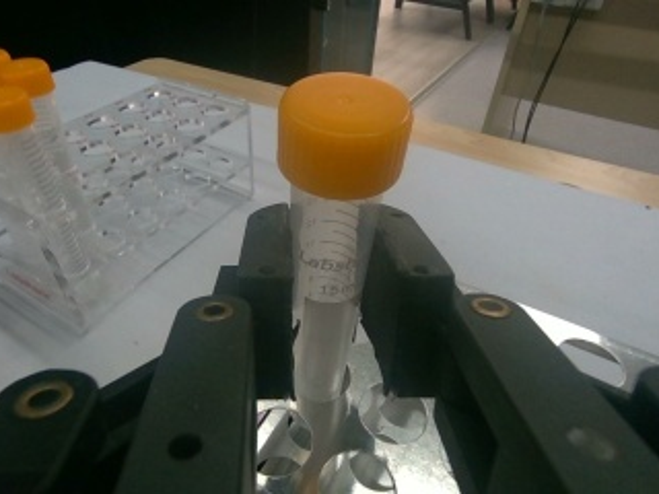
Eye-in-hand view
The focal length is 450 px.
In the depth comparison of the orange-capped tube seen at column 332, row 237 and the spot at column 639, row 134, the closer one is the orange-capped tube seen at column 332, row 237.
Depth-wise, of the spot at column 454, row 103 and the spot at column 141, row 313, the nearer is the spot at column 141, row 313.
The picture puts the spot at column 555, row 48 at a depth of 131cm.
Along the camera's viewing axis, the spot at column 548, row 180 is 37cm out.
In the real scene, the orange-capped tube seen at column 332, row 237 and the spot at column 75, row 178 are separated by 18cm, point to point.
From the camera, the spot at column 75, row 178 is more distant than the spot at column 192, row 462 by 16cm.
